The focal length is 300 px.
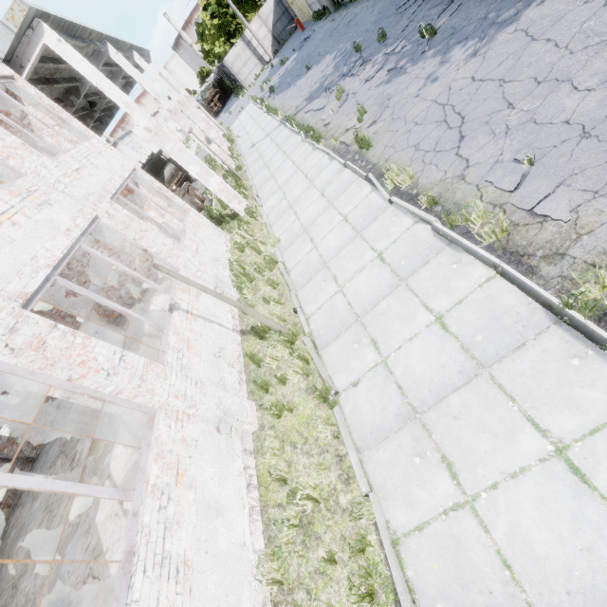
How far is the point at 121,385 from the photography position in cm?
441

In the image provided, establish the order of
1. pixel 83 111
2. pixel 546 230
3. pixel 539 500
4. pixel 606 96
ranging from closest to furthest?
pixel 539 500 → pixel 546 230 → pixel 606 96 → pixel 83 111

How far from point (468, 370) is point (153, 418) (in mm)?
4576

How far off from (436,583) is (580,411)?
2.20 m

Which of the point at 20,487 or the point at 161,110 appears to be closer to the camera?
the point at 20,487

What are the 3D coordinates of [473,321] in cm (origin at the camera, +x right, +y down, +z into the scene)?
(227, 25, 404)

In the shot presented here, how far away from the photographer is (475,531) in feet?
9.84

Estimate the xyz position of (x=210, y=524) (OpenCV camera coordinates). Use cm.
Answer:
(-127, 301, 412)

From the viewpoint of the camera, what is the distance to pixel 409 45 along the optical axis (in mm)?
10094

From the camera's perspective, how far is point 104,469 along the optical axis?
22.4 ft

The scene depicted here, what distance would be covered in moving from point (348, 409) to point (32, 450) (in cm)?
1354

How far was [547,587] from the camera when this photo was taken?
2.52 metres

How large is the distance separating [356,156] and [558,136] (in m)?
5.07

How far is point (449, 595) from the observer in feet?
9.52

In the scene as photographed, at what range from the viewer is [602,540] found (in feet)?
8.05

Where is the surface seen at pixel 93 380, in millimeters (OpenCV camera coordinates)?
(-2928, 1077, 4230)

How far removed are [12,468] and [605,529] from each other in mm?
16002

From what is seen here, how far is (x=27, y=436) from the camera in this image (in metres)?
11.9

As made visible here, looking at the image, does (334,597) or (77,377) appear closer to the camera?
(334,597)

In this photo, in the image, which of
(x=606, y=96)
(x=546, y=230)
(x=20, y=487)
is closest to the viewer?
(x=20, y=487)

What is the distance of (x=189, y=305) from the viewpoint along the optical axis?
728 cm

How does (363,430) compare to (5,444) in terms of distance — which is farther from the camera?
(5,444)

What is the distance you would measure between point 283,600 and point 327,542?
961 mm
